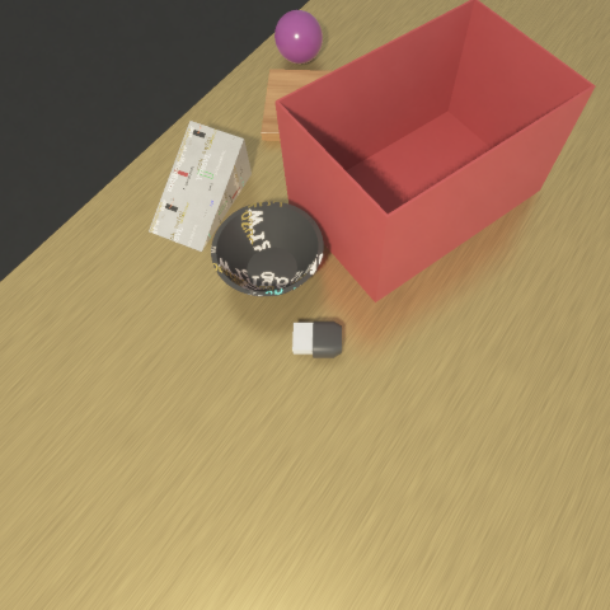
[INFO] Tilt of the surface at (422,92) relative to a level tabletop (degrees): 90
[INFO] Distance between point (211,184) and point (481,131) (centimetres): 25.5
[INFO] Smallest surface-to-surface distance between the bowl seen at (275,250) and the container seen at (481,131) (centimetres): 0.6
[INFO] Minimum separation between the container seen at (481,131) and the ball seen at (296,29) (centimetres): 12.5
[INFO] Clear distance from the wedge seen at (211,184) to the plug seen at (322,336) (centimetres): 11.0
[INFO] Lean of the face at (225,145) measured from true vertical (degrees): 64
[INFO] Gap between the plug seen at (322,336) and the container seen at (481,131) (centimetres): 3.7
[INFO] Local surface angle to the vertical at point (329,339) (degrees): 87
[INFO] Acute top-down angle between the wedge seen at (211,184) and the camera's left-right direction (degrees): 65
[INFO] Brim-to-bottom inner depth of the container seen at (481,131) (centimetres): 11.4
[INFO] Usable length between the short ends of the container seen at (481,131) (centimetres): 18.7
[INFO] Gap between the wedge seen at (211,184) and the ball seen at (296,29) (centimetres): 13.5
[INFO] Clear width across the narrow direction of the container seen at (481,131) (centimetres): 12.1
